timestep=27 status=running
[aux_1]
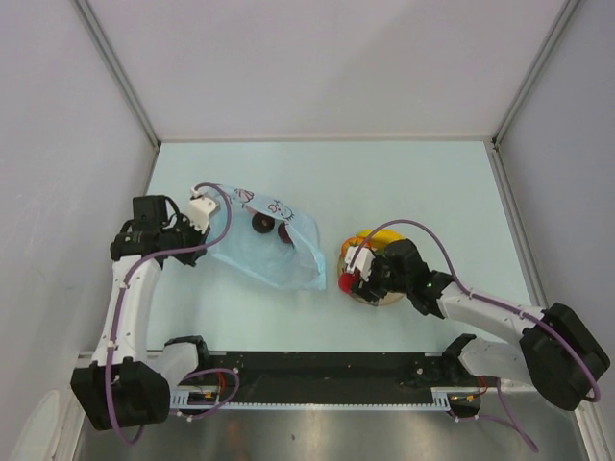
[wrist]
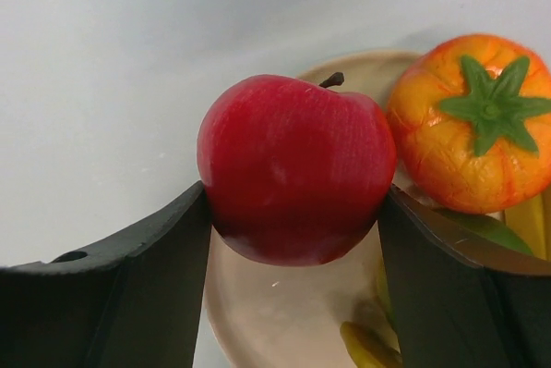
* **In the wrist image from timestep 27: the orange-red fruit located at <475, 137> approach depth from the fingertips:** 1 centimetre
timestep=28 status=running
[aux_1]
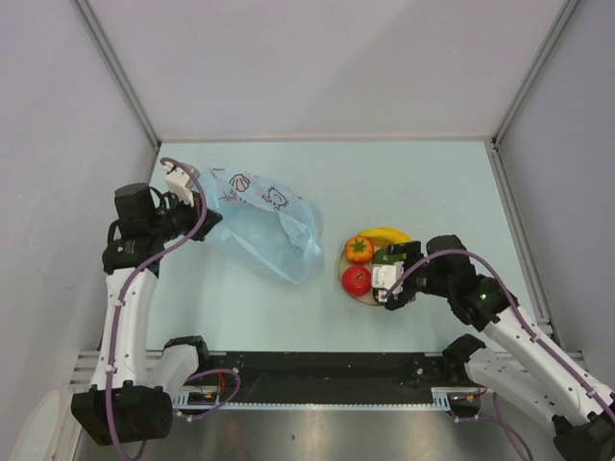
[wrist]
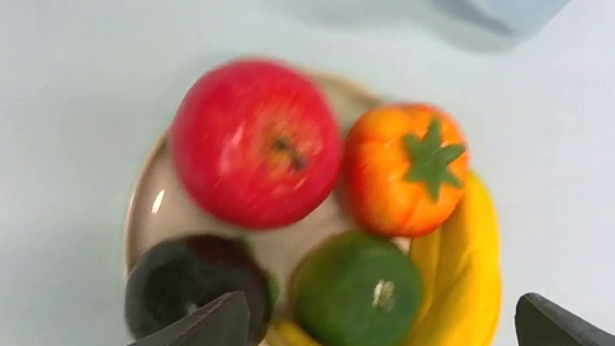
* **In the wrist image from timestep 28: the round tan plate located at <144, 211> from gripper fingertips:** 15 centimetres
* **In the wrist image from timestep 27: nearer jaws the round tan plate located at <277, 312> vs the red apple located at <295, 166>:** the red apple
